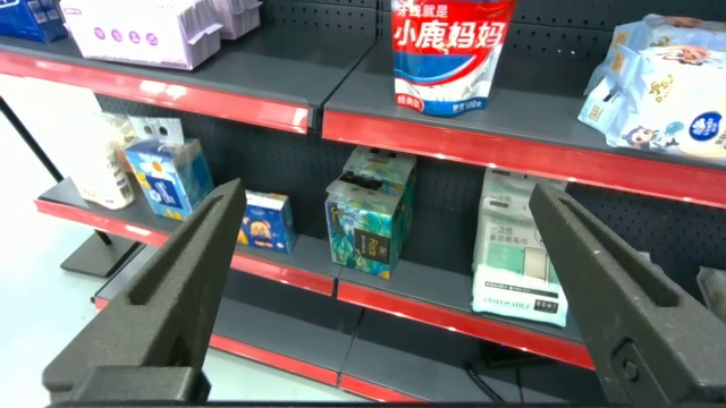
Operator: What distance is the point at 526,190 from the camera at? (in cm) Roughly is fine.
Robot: 76 centimeters
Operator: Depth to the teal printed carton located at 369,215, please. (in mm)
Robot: 656 millimeters
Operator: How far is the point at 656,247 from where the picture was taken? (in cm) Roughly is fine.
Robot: 79 centimeters
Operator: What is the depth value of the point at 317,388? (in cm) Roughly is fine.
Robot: 99 centimeters
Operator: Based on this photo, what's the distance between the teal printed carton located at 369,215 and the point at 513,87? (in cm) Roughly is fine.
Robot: 31 centimeters
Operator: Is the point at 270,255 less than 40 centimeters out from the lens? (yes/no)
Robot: No
